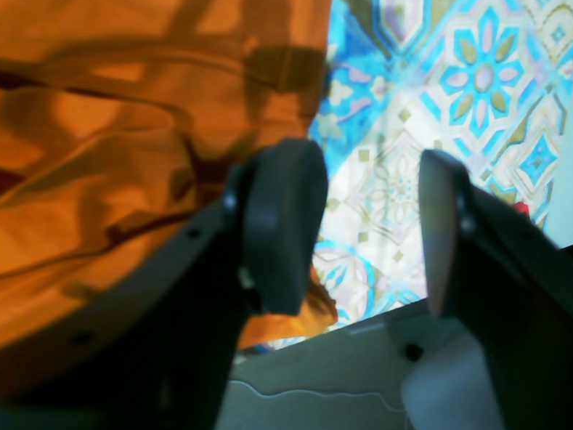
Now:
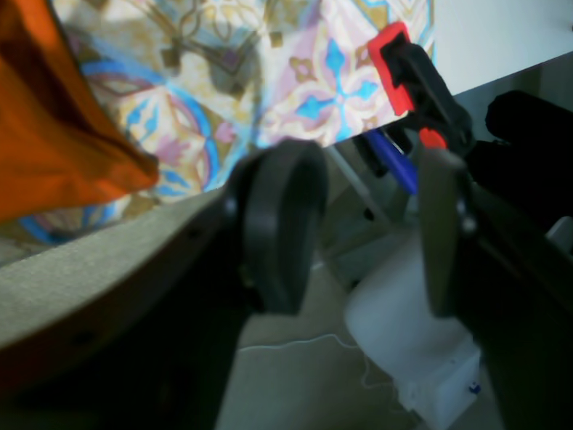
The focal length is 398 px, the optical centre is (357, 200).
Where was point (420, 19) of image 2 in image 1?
[540, 198]
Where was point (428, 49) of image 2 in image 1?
[542, 218]
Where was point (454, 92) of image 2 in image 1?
[561, 246]
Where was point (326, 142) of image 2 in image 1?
hidden
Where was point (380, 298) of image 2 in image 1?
[439, 378]
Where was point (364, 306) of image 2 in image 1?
[423, 383]
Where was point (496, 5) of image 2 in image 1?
out of view
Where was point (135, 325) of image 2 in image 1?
on the gripper
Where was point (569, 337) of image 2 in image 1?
on the gripper
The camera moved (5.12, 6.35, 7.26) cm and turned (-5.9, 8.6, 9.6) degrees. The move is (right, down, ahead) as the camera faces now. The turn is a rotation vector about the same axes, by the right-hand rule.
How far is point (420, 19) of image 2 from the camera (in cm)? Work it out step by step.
Match in image 1: (540, 198)
Lens distortion: small
With the camera's turn undone = (540, 198) rotated by (5.9, -8.6, -9.6) degrees = (467, 134)
Disparity in y = 134 − 19 = 115 px
Pixels from centre = 134 − 200 = -66 px
Depth = (focal length × move down − pixels from centre × move ahead) / disparity = (398 × 6.35 − (-66) × 7.26) / 115 = (2527.3 − (-479.16)) / 115 = 3006.46 / 115 = 26.1 cm
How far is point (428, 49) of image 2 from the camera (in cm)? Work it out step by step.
Match in image 1: (542, 218)
Lens distortion: small
With the camera's turn undone = (542, 218) rotated by (5.9, -8.6, -9.6) degrees = (471, 153)
Disparity in y = 153 − 49 = 104 px
Pixels from centre = 153 − 200 = -47 px
Depth = (focal length × move down − pixels from centre × move ahead) / disparity = (398 × 6.35 − (-47) × 7.26) / 104 = (2527.3 − (-341.22)) / 104 = 2868.52 / 104 = 27.6 cm
